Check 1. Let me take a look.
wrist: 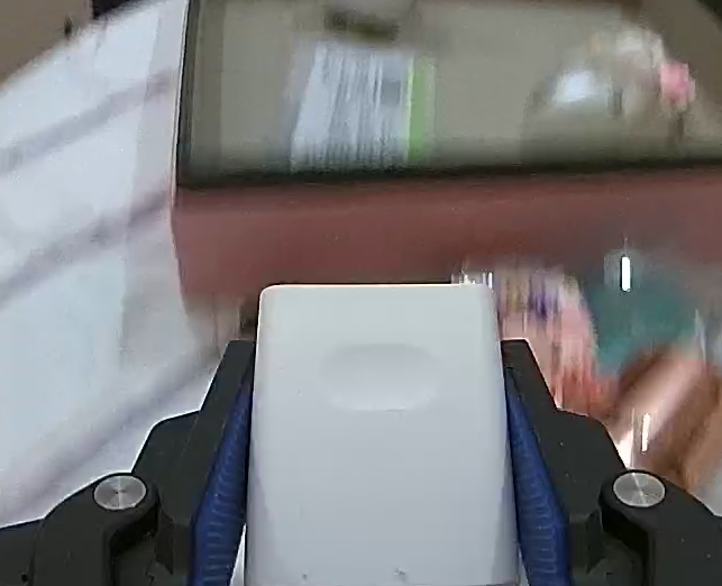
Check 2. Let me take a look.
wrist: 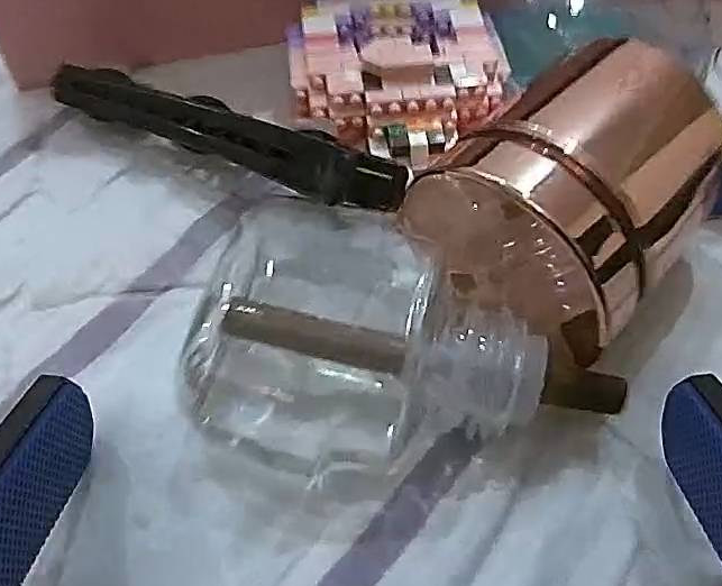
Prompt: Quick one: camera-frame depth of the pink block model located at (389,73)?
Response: Somewhere near 14.3 centimetres.

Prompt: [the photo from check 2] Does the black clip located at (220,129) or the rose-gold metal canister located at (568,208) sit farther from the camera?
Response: It's the black clip.

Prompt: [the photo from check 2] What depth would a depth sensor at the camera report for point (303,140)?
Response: It's about 13.0 centimetres away.

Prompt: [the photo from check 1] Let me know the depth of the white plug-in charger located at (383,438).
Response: It's roughly 9.9 centimetres from the lens.

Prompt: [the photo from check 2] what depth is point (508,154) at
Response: The depth is 10.5 centimetres.

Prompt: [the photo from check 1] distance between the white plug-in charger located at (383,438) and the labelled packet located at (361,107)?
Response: Somewhere around 17.1 centimetres.

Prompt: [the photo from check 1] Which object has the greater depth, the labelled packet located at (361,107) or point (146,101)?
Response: I'd go with point (146,101).

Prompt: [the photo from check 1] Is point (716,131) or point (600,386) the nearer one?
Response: That's point (600,386).

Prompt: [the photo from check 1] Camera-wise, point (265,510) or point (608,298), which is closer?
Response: That's point (265,510).

